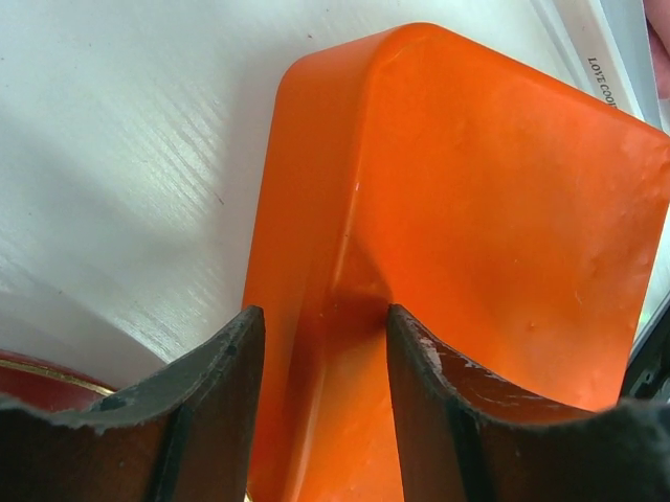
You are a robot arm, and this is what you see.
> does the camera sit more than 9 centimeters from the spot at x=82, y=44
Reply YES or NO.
YES.
